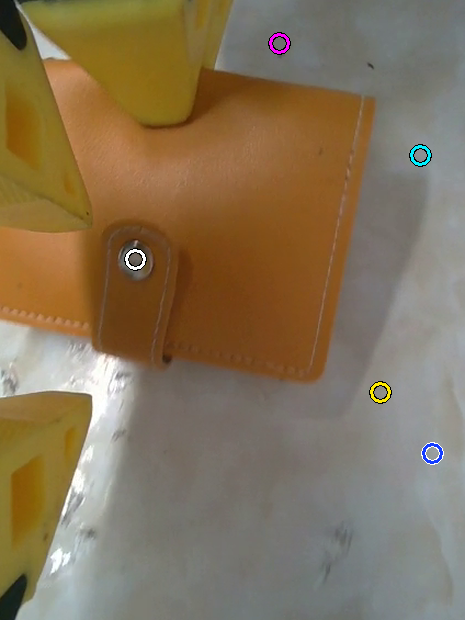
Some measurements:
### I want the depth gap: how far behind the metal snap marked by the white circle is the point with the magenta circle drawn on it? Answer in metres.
0.043 m

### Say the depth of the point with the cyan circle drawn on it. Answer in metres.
0.139 m

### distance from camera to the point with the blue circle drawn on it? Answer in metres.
0.118 m

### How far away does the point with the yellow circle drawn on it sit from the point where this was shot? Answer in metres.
0.124 m

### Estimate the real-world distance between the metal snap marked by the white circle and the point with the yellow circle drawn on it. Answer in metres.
0.078 m

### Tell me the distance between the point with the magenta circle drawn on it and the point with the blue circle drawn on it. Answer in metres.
0.148 m

